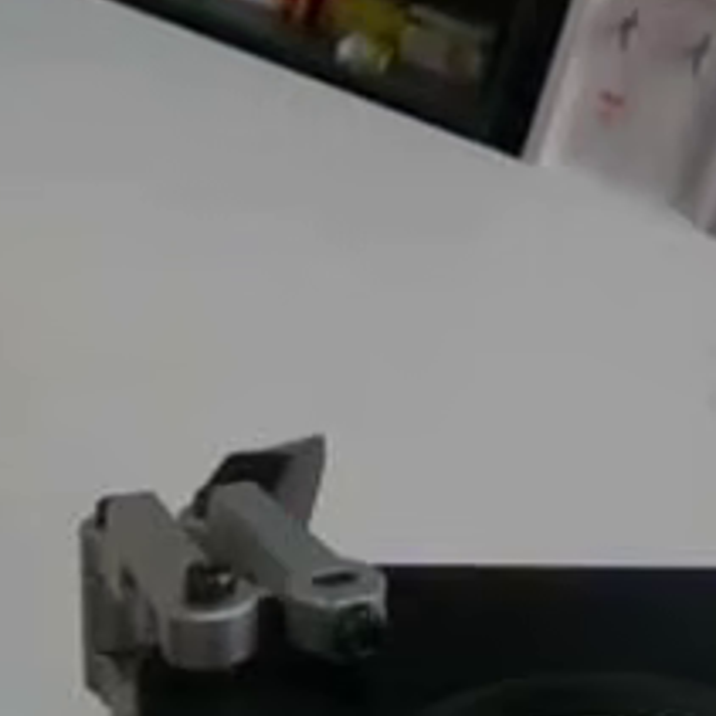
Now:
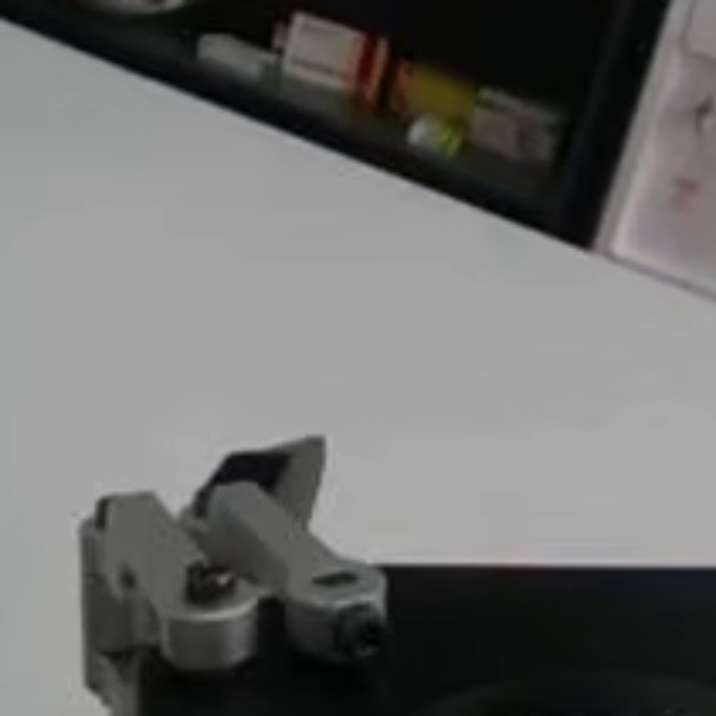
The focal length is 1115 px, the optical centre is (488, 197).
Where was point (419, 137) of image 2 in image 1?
[347, 53]
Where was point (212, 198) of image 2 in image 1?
[112, 91]
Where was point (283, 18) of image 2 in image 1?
out of view
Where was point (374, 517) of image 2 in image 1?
[258, 384]
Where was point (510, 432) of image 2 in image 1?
[400, 310]
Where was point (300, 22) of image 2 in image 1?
out of view
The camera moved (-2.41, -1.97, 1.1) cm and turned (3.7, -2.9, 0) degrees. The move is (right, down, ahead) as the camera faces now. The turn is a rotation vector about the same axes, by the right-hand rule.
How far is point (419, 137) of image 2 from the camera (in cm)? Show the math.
In image 1: (347, 53)
Lens distortion: small
Without the rotation = (347, 53) rotated by (-3.7, 2.9, 0) degrees = (405, 126)
Shift in x = 405 - 419 = -14 px
Pixels from centre = 405 - 488 = -83 px
Depth = (focal length * move right - pixels from centre * move ahead) / shift = (1115 * (-2.41) - (-83) * 1.1) / (-14) = (-2687.15 - (-91.3)) / (-14) = -2595.85 / (-14) = 185.4 cm
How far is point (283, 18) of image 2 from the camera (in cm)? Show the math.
In image 1: out of view, so can't triangulate
Depth by eye ~ 213.3 cm
